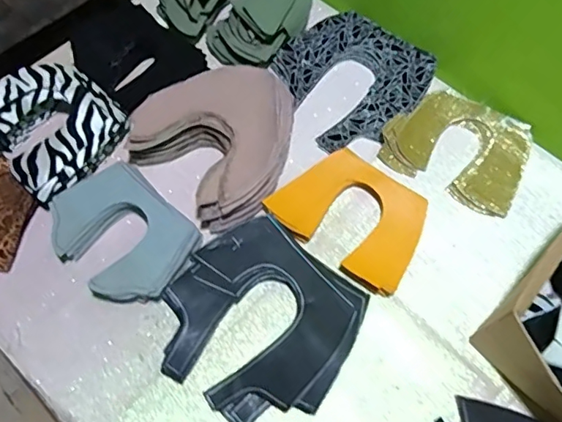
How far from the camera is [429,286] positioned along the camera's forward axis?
0.566 meters

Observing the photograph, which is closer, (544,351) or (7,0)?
(544,351)

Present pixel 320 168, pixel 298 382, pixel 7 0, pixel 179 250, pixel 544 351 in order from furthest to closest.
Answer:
1. pixel 7 0
2. pixel 320 168
3. pixel 179 250
4. pixel 298 382
5. pixel 544 351

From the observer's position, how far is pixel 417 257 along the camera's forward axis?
578 mm

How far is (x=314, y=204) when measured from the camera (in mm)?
600

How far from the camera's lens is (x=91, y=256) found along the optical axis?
0.584 metres

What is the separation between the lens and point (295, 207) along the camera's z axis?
595 mm

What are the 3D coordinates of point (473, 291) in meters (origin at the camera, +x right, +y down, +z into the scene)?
(0.209, 0.087, 0.565)

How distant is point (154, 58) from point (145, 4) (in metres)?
0.086

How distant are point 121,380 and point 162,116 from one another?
0.290m

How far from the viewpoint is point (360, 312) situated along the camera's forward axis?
53.6cm

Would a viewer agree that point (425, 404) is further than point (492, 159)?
No

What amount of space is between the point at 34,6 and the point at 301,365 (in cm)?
63.4

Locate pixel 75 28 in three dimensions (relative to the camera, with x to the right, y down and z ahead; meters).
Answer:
(-0.292, -0.258, 0.739)

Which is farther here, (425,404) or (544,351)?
(425,404)

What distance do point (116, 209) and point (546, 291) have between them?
0.468 m

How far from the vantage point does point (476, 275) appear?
0.574 metres

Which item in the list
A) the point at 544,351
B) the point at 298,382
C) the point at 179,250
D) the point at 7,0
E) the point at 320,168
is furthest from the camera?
the point at 7,0

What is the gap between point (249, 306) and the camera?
1.840 feet

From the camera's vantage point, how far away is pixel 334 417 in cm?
51.1

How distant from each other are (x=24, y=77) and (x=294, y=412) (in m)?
0.497

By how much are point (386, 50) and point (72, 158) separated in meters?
0.414

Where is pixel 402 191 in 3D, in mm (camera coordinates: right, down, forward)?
(137, -22, 592)
